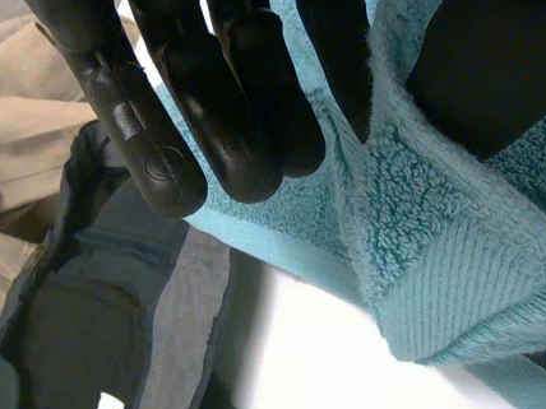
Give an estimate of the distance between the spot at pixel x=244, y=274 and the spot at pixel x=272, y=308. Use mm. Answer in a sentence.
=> The distance of the spot at pixel x=244, y=274 from the spot at pixel x=272, y=308 is about 29 millimetres.
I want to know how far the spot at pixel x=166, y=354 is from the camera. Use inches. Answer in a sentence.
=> The estimated depth of the spot at pixel x=166, y=354 from the camera is 9.1 inches.
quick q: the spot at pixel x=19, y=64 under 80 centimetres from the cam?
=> Yep
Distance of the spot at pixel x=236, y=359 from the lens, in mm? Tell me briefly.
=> The depth of the spot at pixel x=236, y=359 is 244 millimetres.
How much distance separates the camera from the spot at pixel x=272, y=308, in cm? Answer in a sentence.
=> The z-distance from the camera to the spot at pixel x=272, y=308 is 23.8 centimetres.
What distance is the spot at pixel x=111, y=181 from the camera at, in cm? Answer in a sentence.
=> The range from the camera to the spot at pixel x=111, y=181 is 38.5 centimetres.
